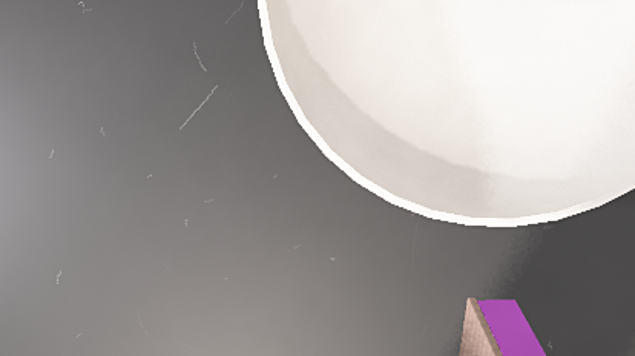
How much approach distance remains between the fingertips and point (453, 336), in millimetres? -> Close to 185 mm.
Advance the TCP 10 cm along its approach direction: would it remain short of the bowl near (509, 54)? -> Yep
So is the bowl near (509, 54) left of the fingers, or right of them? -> Easy: right.
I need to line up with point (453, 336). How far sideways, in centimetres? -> 10.6 cm to the right, roughly.
